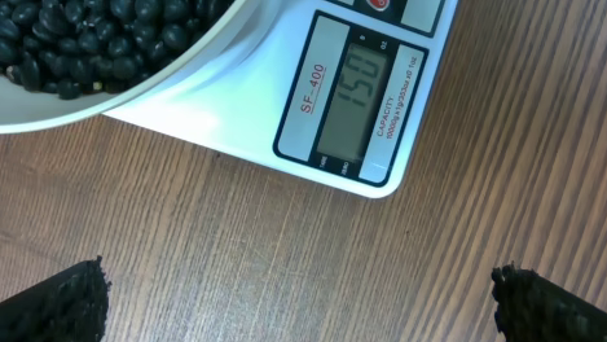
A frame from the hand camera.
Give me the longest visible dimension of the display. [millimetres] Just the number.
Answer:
51
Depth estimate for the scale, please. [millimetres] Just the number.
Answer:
188
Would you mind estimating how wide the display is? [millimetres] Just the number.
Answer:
20
